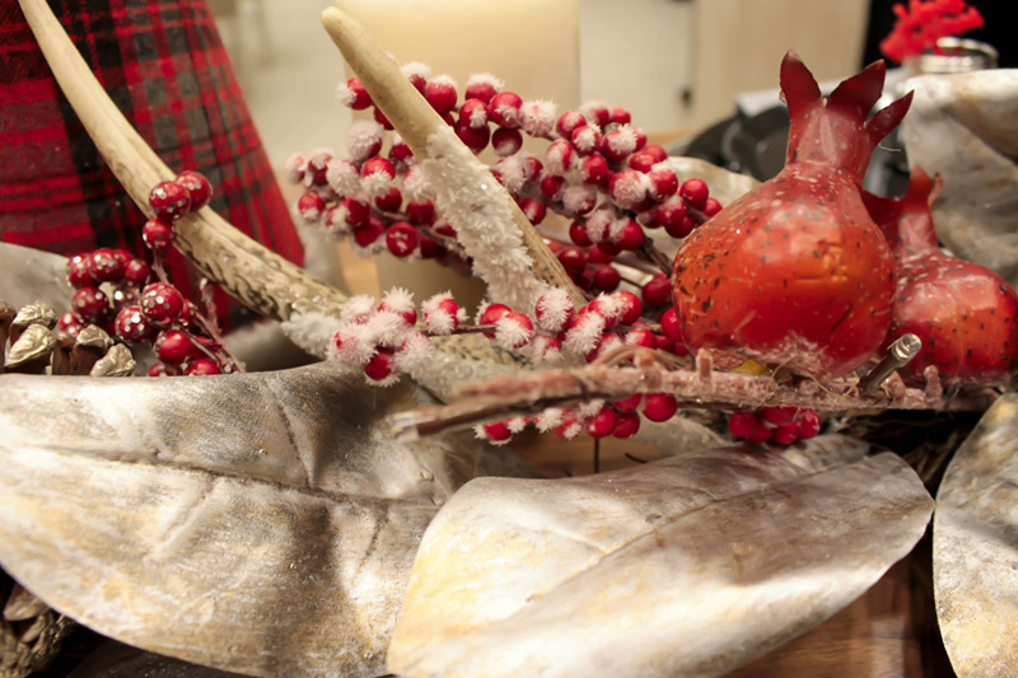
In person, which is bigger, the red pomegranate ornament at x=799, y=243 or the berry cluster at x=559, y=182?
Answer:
The berry cluster.
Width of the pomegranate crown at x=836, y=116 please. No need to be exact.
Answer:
34 millimeters.
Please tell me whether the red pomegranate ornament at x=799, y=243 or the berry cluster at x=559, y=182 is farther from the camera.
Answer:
The berry cluster.
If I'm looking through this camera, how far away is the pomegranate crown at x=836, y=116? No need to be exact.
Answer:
313 millimeters.
